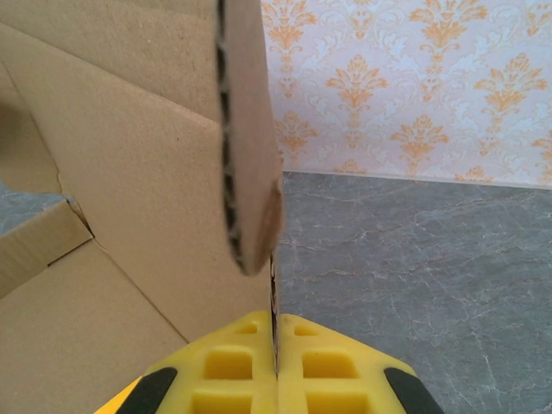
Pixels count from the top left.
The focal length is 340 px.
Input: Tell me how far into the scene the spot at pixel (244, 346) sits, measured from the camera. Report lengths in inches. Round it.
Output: approximately 3 in
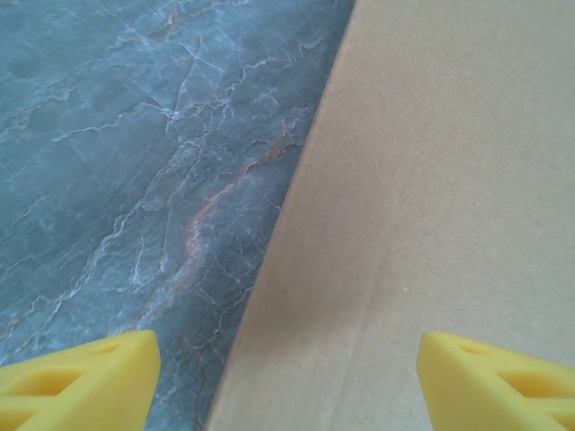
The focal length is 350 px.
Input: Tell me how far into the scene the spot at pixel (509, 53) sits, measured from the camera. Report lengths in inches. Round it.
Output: approximately 6 in
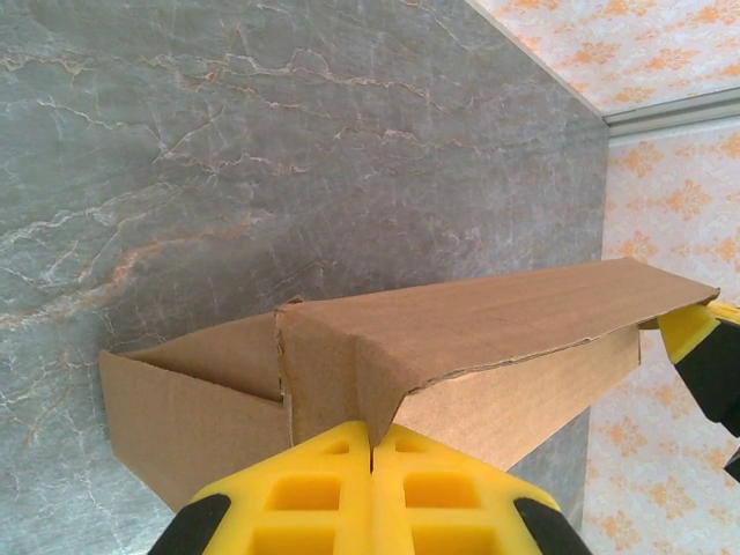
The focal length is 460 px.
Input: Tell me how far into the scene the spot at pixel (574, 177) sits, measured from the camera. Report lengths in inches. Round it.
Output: approximately 24 in
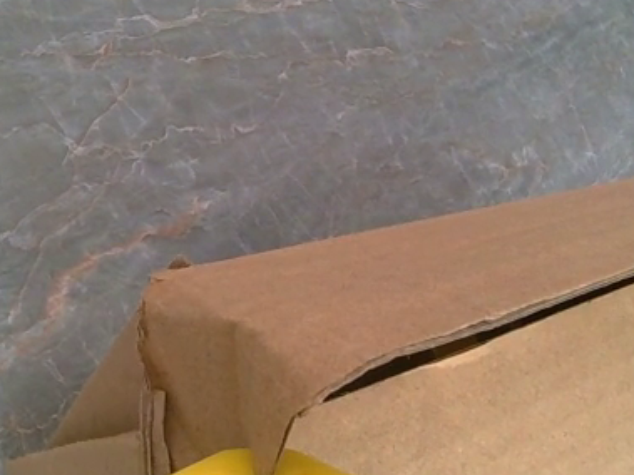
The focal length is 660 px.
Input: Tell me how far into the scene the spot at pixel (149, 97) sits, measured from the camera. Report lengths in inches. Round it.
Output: approximately 12 in
